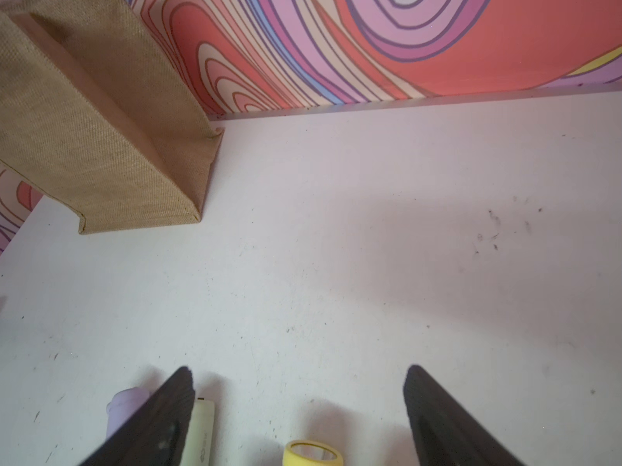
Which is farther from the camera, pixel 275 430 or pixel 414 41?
pixel 414 41

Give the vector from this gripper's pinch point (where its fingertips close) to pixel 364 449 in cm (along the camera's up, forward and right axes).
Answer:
(-11.3, 11.8, 4.6)

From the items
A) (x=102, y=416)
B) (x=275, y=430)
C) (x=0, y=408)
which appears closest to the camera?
(x=275, y=430)

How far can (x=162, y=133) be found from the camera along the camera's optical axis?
0.399 meters

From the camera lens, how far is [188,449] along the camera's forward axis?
21.3 centimetres

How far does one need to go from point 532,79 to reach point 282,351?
419 millimetres

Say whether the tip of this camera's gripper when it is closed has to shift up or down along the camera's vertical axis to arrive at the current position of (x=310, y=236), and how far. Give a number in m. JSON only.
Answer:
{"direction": "up", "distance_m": 0.047}

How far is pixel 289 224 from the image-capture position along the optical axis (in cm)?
33.6

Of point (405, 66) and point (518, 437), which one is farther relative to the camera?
point (405, 66)

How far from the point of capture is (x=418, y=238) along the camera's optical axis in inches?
11.15

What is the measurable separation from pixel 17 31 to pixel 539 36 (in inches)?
20.12

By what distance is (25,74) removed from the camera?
0.236m

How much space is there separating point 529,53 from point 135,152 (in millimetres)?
470

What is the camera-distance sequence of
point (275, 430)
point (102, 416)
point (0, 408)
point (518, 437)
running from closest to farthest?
point (518, 437) → point (275, 430) → point (102, 416) → point (0, 408)

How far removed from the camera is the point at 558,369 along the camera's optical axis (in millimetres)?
208

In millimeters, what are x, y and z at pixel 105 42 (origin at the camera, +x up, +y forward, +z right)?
(210, 296, -242)

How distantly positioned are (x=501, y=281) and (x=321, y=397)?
0.191 meters

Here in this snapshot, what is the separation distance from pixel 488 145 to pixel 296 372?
320mm

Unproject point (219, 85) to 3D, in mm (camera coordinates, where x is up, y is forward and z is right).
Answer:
(247, 461, -164)

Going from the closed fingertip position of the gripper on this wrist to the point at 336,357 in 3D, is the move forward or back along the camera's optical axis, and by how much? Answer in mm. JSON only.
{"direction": "forward", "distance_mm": 154}

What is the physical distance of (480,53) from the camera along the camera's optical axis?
1.068 feet

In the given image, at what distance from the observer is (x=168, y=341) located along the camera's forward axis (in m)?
0.303

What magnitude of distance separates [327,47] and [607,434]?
444 millimetres

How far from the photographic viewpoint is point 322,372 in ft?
0.808

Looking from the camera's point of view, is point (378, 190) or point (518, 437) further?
point (378, 190)

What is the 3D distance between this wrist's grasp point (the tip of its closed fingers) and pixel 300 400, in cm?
17.2

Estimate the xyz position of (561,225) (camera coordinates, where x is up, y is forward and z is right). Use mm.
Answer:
(6, 255, 233)
